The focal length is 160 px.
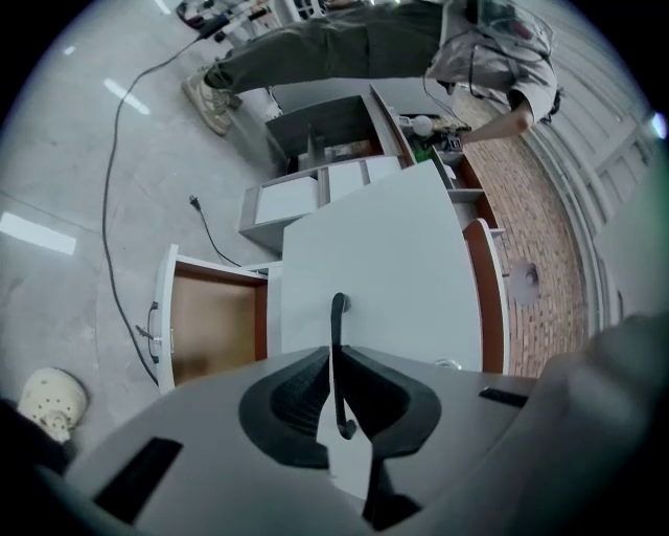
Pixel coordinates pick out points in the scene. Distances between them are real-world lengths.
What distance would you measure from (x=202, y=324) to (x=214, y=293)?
0.081m

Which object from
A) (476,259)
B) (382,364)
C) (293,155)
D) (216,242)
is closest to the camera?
(382,364)

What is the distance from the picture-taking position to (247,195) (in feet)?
2.063

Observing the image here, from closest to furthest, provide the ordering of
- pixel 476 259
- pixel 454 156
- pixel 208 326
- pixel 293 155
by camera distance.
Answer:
pixel 476 259 < pixel 208 326 < pixel 454 156 < pixel 293 155

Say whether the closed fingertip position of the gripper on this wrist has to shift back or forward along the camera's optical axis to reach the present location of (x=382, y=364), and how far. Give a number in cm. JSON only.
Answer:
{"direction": "back", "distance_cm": 3.7}

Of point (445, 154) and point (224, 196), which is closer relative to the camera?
point (224, 196)

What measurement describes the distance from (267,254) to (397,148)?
772 millimetres

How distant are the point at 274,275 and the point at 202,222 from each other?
0.350 m

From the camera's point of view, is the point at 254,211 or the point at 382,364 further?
the point at 254,211

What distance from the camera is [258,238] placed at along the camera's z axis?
666 mm

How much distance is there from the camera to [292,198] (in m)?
0.572

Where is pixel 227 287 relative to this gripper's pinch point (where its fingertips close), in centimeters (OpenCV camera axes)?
(-29.5, -0.6, 27.2)

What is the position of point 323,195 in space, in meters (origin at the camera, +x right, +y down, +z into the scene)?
(-0.035, -0.268, 0.535)

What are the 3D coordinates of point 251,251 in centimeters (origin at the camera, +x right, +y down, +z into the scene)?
(-37.2, -8.2, 67.0)

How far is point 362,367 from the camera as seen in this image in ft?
0.254

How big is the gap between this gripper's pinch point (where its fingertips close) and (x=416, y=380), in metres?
0.062

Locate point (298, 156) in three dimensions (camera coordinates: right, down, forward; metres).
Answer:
(-0.276, -0.899, 1.083)

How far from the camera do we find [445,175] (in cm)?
72.7

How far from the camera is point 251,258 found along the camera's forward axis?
666 millimetres

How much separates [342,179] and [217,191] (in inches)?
18.60

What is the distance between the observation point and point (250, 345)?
1.426 feet

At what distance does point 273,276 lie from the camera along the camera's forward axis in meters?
0.356

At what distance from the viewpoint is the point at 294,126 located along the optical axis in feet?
2.687

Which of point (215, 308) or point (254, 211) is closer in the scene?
point (215, 308)

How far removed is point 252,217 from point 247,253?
16.2 cm

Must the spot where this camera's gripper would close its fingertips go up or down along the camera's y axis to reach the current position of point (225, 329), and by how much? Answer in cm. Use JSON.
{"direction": "down", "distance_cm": 10.5}

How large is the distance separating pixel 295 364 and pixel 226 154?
0.816 m
